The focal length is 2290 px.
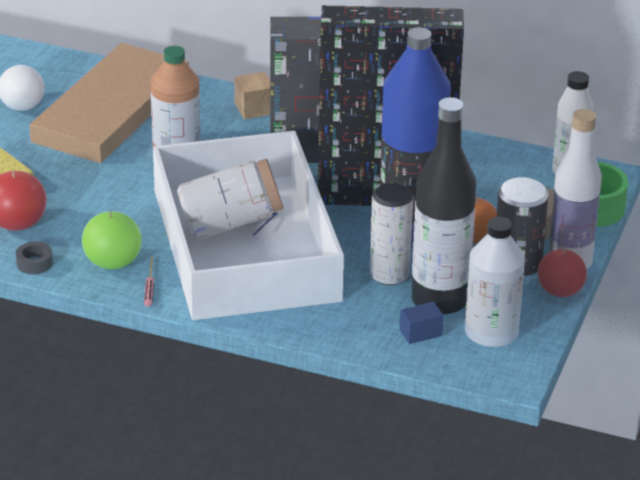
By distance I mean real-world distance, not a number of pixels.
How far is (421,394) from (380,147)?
1.318 feet

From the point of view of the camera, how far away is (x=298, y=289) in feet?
9.763

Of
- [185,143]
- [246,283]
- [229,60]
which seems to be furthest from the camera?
[229,60]

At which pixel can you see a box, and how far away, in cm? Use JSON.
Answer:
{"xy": [101, 105], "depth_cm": 332.2}

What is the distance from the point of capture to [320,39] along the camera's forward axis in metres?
3.025

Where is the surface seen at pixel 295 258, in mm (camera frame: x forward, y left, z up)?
(3074, 33, -25)

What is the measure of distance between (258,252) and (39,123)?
41.8cm

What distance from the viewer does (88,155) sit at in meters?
3.258

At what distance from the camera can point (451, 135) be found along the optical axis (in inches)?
112.10

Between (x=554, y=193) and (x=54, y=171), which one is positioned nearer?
(x=554, y=193)

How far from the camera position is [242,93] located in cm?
333.8

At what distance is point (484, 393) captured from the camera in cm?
285.5

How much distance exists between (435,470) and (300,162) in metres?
0.755

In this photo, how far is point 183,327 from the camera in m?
2.962

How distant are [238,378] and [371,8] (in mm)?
1010

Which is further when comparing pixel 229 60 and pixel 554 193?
pixel 229 60

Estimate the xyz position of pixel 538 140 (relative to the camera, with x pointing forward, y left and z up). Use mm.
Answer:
(3498, -334, 152)

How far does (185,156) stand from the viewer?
124.94 inches
